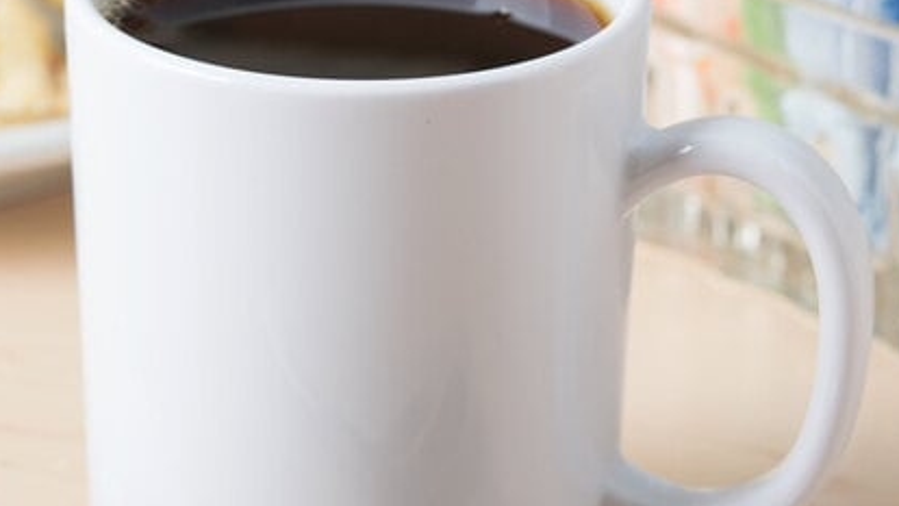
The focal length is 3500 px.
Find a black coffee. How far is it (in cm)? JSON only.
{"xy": [352, 11], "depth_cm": 52.4}
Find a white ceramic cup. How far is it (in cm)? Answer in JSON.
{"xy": [394, 324], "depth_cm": 49.0}
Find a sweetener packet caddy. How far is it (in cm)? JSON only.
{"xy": [854, 129], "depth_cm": 61.2}
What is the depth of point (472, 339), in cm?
49.4
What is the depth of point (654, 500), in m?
0.522
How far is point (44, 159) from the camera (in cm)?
63.5
